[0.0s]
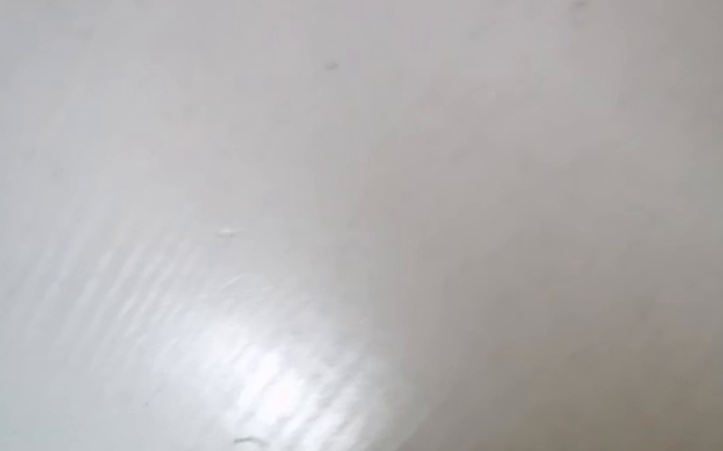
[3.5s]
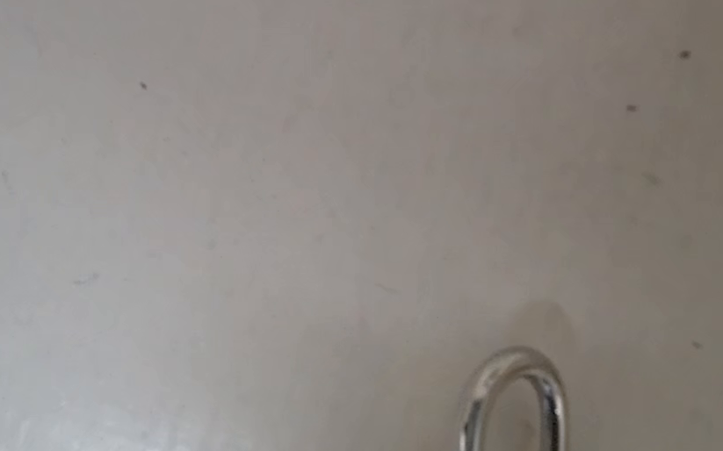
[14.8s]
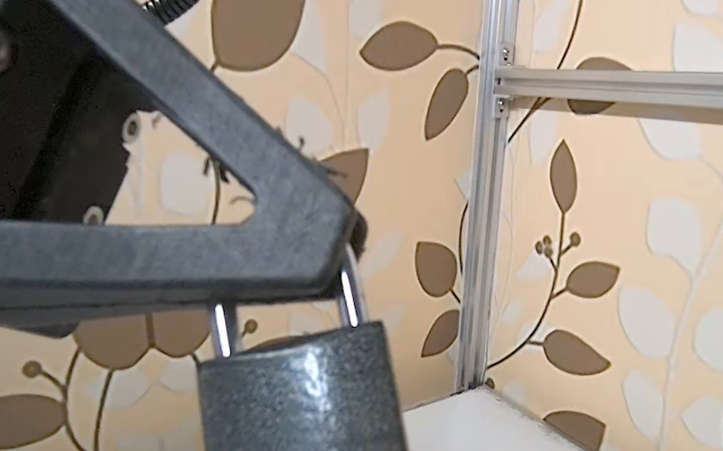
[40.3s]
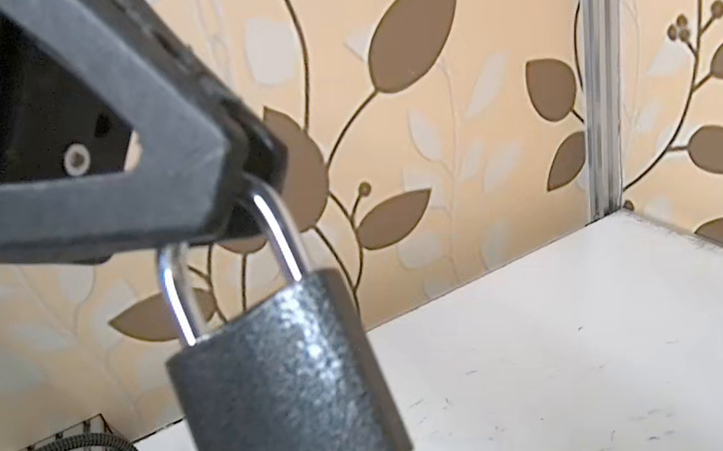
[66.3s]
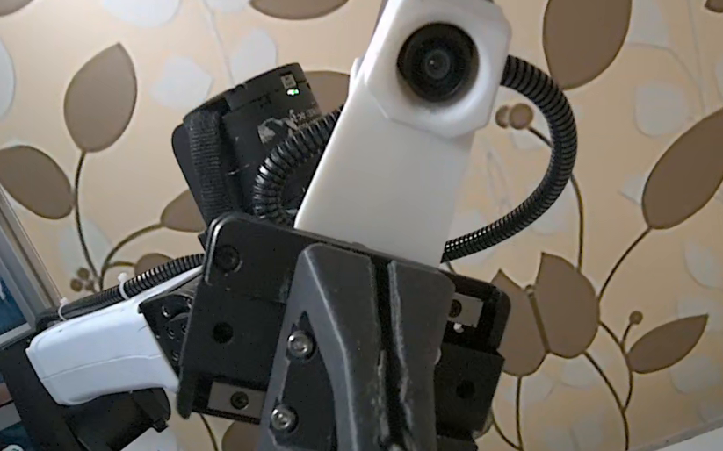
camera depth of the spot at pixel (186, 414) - 19.3 cm
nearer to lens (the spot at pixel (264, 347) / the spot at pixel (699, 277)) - The spot at pixel (264, 347)
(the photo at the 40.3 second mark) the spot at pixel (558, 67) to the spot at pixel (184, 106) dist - 78.6 cm
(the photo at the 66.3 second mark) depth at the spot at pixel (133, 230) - 72.3 cm
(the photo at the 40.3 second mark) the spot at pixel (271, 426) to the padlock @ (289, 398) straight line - 0.5 cm
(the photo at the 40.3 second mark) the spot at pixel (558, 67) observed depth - 80.0 cm
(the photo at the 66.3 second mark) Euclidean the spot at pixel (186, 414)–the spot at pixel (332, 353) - 7.9 cm
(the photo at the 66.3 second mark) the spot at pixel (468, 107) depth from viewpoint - 16.8 cm
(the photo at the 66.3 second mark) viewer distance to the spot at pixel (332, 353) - 14.1 cm
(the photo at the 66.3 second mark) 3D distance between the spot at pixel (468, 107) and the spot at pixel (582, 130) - 57.1 cm
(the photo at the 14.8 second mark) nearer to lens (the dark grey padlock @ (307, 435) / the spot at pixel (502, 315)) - The dark grey padlock @ (307, 435)
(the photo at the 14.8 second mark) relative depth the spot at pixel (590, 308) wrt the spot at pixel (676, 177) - 10.1 cm
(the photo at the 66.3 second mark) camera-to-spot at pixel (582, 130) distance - 68.7 cm
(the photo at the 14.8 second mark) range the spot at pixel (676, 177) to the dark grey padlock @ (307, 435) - 65.1 cm
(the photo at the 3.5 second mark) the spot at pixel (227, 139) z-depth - 10.9 cm
